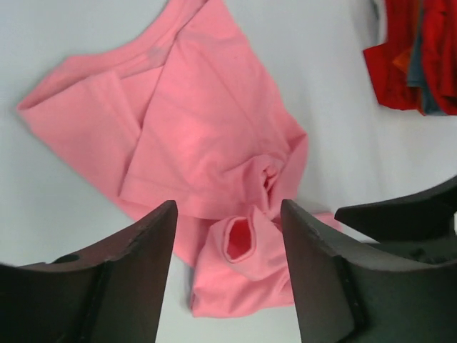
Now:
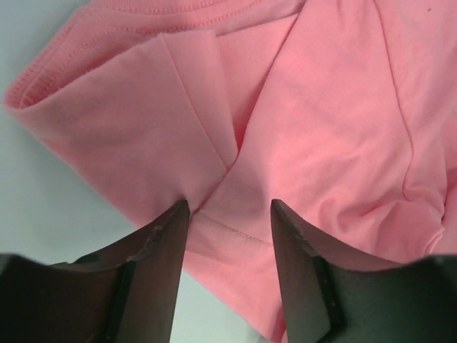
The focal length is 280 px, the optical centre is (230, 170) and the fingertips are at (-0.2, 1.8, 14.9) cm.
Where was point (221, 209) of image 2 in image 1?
[139, 169]
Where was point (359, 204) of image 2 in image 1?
[229, 163]
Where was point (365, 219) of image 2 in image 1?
[233, 169]
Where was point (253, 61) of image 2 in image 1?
[144, 88]
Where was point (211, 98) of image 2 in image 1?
[122, 106]
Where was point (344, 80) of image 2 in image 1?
[199, 94]
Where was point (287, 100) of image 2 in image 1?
[166, 106]
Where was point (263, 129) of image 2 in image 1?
[155, 121]
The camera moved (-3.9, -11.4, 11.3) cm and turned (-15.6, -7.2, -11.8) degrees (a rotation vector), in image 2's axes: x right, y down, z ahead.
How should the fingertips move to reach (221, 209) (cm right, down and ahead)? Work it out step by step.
Same point in image 1: (139, 169)
Lens distortion: small
With the camera's turn undone = (139, 169) rotated by (15.6, 7.2, 11.8) degrees = (183, 77)
Shift in y = 77 - 209 = -132 px
Pixels from centre = 77 - 170 = -93 px
Depth = (focal length × move down - pixels from centre × move ahead) / shift = (280 × (-11.4) - (-93) × 11.3) / (-132) = (-3192 - (-1050.9)) / (-132) = -2141.1 / (-132) = 16.2 cm
Right of the camera = (x - centre x) × depth / focal length = (221 - 230) × 16.2 / 280 = -0.5 cm
Down from the camera = (y - centre y) × depth / focal length = (209 - 170) × 16.2 / 280 = 2.3 cm
From the fingertips = (right, down, depth) - fingertips = (-0.5, 2.3, 16.2) - (-0.2, 1.8, 14.9) = (-0.3, 0.5, 1.3) cm
If I closed now, would that point be between the fingertips? maybe
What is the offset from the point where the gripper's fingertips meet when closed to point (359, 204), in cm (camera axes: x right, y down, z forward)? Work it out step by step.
Same point in image 1: (229, 163)
Lens distortion: small
With the camera's turn undone = (229, 163) rotated by (15.6, 7.2, 11.8) degrees = (275, 88)
Shift in y = 88 - 204 = -116 px
Pixels from centre = 88 - 170 = -82 px
Depth = (focal length × move down - pixels from centre × move ahead) / shift = (280 × (-11.4) - (-82) × 11.3) / (-116) = (-3192 - (-926.6)) / (-116) = -2265.4 / (-116) = 19.5 cm
Right of the camera = (x - centre x) × depth / focal length = (359 - 230) × 19.5 / 280 = 9.0 cm
Down from the camera = (y - centre y) × depth / focal length = (204 - 170) × 19.5 / 280 = 2.4 cm
From the fingertips = (right, down, depth) - fingertips = (9.0, 2.4, 19.5) - (-0.2, 1.8, 14.9) = (9.2, 0.6, 4.6) cm
If I closed now, would that point be between the fingertips? no
